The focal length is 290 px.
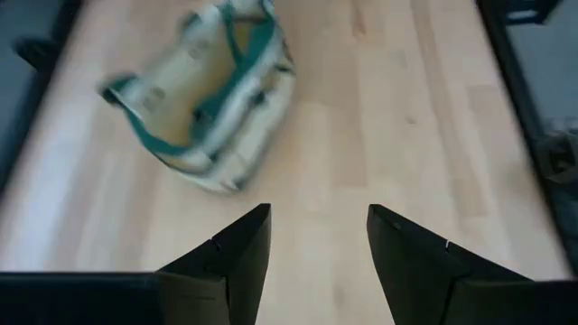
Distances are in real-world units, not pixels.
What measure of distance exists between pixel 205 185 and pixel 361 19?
397 millimetres

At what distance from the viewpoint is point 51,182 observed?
1.450ft

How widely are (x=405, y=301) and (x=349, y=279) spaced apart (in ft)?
0.91

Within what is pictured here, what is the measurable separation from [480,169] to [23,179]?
66.6 cm

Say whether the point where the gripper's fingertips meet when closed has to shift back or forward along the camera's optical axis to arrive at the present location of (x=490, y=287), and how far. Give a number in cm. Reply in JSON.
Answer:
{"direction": "back", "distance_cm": 6.0}

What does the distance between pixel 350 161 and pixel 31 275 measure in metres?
0.38

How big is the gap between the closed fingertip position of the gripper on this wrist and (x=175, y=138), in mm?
243

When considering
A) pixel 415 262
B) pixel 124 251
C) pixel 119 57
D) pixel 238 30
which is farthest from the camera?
pixel 119 57

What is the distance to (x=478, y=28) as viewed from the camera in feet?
1.55

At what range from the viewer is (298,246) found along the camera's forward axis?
359 millimetres

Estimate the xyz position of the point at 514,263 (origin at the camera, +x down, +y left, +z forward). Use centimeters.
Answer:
(11.0, -25.0, 32.5)

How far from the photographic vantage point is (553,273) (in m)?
0.32

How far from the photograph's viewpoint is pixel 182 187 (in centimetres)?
41.1

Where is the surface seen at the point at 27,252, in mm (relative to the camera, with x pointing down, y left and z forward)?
(120, 363, 397)

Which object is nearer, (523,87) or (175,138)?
(175,138)

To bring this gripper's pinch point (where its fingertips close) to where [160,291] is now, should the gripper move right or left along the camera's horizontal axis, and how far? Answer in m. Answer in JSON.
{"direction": "left", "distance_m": 0.026}

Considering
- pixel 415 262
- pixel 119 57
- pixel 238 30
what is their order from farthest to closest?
pixel 119 57 → pixel 238 30 → pixel 415 262

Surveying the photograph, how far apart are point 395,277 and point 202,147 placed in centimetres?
22.5

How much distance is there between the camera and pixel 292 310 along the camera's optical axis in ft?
1.08

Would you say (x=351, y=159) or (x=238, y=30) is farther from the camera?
(x=351, y=159)

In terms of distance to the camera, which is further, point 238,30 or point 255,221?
point 238,30

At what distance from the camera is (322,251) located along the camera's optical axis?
0.35 meters

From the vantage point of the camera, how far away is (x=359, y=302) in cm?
32.4

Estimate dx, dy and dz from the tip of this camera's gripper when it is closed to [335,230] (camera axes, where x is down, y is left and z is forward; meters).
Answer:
(0.062, -0.044, 0.253)

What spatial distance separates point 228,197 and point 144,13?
42.2cm

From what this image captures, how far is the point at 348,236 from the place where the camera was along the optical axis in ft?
1.17

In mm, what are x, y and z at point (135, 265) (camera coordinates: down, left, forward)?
(129, 200, 372)
